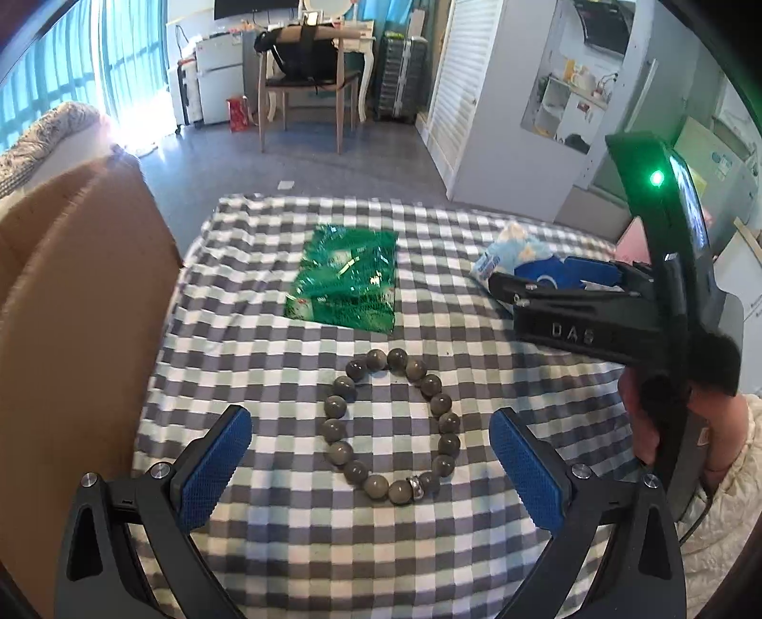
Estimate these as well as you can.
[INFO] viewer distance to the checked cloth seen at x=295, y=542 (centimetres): 10.7
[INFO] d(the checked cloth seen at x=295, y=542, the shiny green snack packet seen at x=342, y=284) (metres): 0.148
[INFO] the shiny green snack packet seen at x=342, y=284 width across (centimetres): 6.3
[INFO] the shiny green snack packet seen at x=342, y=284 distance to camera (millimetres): 181
